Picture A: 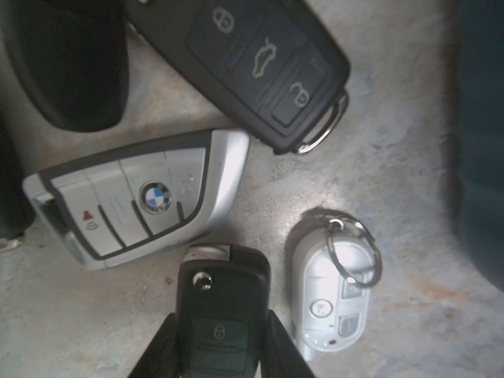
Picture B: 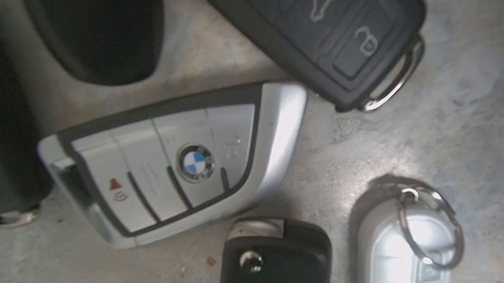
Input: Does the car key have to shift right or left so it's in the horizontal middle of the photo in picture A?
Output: right
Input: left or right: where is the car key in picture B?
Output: left
